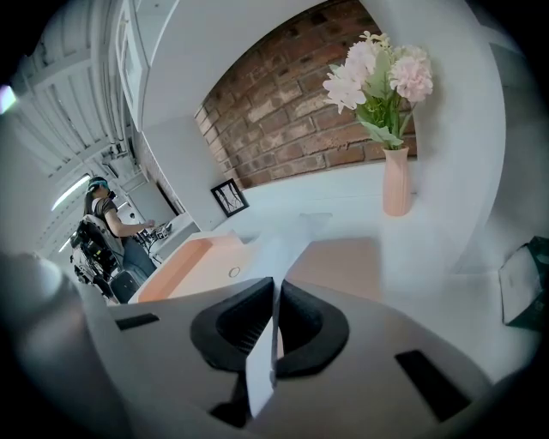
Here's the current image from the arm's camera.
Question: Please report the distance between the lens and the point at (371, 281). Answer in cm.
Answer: 14

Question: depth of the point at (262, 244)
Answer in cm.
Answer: 32

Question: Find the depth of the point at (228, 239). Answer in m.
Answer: 0.34

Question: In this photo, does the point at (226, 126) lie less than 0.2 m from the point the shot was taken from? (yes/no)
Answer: No.

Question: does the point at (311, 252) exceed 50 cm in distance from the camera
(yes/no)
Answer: No.

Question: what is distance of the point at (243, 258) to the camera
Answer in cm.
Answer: 30

